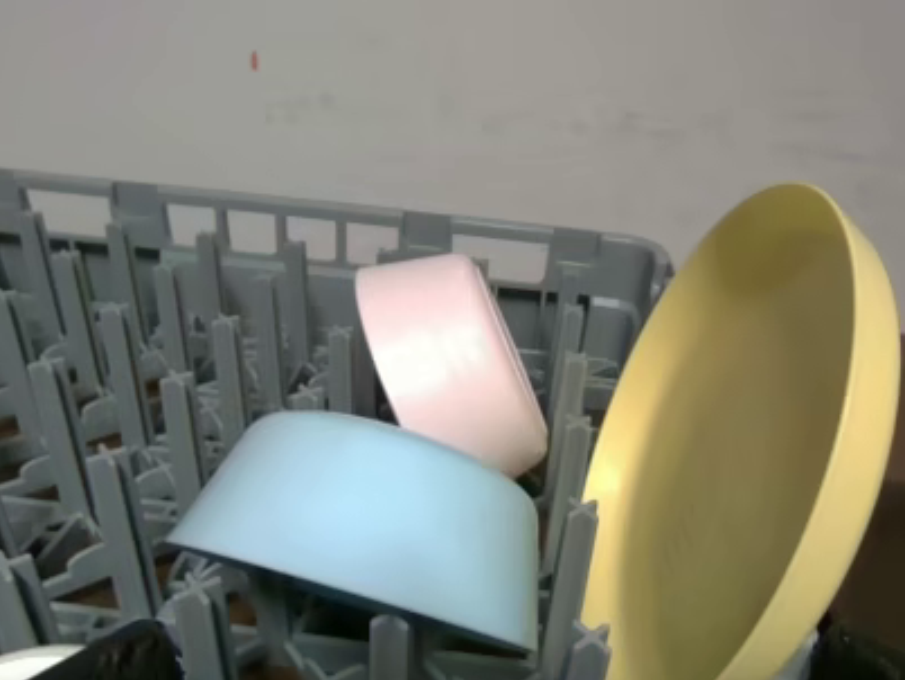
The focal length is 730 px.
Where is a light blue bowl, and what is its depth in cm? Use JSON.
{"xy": [350, 505], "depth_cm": 18.9}
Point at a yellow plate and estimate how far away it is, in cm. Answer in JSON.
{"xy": [739, 460], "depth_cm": 25.6}
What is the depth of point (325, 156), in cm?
56.7
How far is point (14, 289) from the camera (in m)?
0.510
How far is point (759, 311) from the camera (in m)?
0.270
